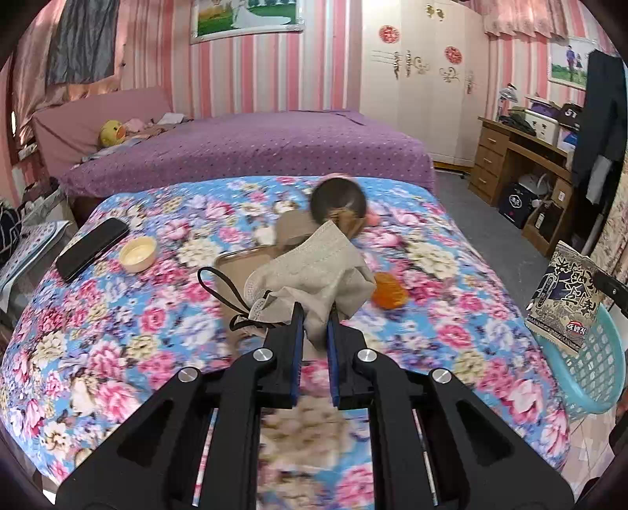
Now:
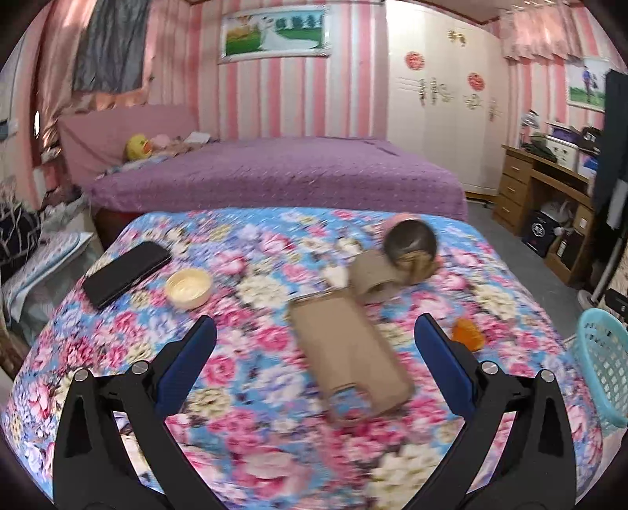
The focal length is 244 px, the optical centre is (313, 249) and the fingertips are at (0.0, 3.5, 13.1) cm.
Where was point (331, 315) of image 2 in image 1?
[252, 269]
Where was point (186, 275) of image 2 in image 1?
[137, 244]
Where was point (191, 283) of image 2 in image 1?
[141, 250]
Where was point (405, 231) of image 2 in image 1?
[332, 189]
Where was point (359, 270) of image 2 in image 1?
[282, 228]
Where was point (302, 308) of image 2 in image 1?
[228, 264]
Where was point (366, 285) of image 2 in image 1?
[283, 240]
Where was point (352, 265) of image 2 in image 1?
[276, 224]
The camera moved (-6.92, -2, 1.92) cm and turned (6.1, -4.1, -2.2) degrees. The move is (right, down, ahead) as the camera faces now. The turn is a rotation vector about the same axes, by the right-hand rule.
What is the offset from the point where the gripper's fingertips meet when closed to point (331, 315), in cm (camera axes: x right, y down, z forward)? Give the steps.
In image 1: (252, 269)
Lens distortion: small
With the camera's turn undone = (252, 269) rotated by (-6.1, 4.1, 2.2) degrees = (268, 293)
Parallax in x = 268 - 331 = -63 px
Pixels from centre = 268 - 313 = -45 px
Depth = (focal length * move right - pixels from centre * move ahead) / parallax = (244 * (-6.92) - (-45) * 1.92) / (-63) = (-1688.48 - (-86.4)) / (-63) = -1602.08 / (-63) = 25.4 cm
Right of the camera = (x - centre x) * depth / focal length = (331 - 313) * 25.4 / 244 = 1.9 cm
Down from the camera = (y - centre y) * depth / focal length = (315 - 249) * 25.4 / 244 = 6.9 cm
Offset = (right, down, depth) - fingertips = (1.9, 6.9, 25.4) - (0.0, 3.5, 13.1) = (1.9, 3.4, 12.3) cm
Is that point where the fingertips would close? no
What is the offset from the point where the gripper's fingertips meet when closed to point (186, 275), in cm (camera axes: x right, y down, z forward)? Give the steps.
In image 1: (137, 244)
Lens distortion: too large to triangulate
Depth by eye ~ 28.1 cm
Right of the camera ~ -16.4 cm
Down from the camera ~ 3.3 cm
Offset = (right, down, depth) - fingertips = (-16.4, 3.3, 28.1) - (0.0, 3.5, 13.1) = (-16.4, -0.2, 15.0) cm
Is that point where the fingertips would close? no
